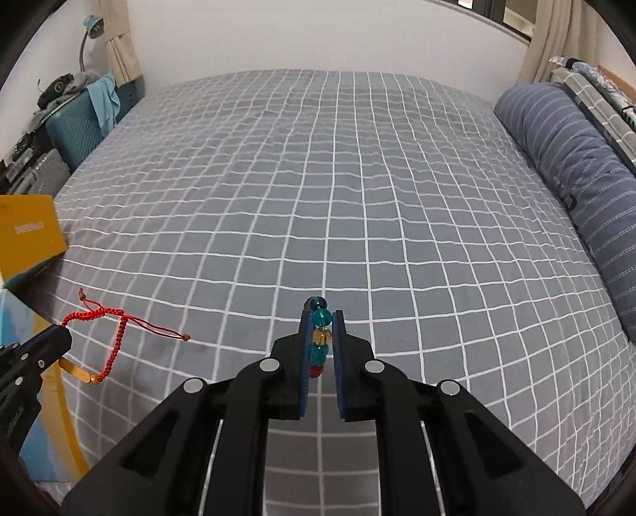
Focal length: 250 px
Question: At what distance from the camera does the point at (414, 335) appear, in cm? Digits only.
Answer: 22.7

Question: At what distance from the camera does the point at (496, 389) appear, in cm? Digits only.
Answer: 18.3

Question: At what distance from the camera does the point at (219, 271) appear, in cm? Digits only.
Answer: 26.8

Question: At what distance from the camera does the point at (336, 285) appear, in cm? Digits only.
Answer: 26.5

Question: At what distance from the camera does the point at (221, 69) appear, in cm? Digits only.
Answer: 69.6

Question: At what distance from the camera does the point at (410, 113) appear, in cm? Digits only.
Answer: 58.9

